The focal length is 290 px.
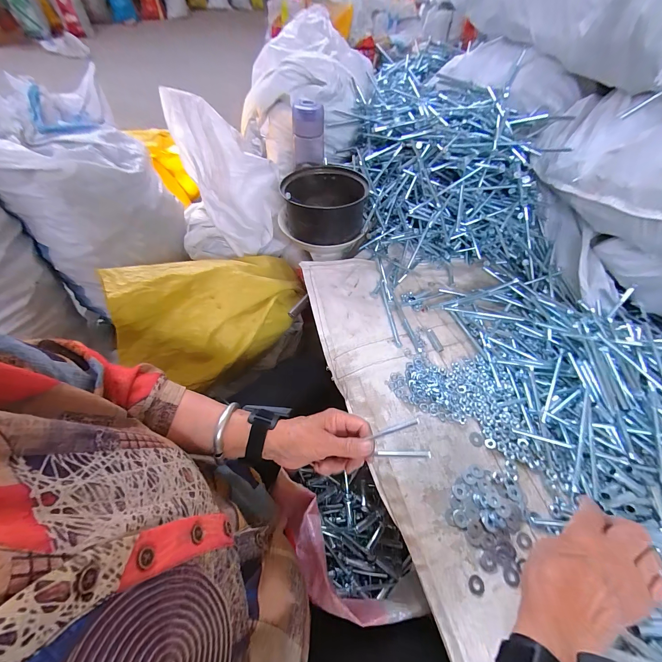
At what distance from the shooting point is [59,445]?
8.14 inches

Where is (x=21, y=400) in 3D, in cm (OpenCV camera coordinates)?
(-22.4, 5.0, 21.3)

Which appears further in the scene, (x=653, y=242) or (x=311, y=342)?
(x=311, y=342)

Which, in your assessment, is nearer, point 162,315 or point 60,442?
point 60,442

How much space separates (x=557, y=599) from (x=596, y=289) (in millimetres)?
500

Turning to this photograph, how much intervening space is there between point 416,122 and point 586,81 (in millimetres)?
273

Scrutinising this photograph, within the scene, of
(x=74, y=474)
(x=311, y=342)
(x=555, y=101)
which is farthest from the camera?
(x=311, y=342)

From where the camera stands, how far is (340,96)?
0.610 m

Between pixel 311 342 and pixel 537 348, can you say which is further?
pixel 311 342

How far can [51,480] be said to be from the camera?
187 mm

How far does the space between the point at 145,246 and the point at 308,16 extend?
57.8cm

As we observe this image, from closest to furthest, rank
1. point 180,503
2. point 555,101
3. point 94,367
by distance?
point 180,503 < point 94,367 < point 555,101

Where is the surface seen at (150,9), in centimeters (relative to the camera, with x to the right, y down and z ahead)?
(-106.5, -189.3, 173.7)

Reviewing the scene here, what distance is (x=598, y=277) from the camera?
20.83 inches

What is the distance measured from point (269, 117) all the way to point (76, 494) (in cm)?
73.9

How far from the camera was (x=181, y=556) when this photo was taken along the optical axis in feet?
0.715

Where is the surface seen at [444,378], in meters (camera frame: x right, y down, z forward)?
(0.182, 0.077, 0.472)

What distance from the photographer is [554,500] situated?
0.375m

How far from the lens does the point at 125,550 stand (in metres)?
0.191

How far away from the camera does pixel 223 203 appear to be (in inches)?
23.38

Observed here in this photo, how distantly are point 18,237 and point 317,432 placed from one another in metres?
0.560

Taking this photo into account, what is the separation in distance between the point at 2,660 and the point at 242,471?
0.973ft

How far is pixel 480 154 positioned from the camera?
1.751 ft
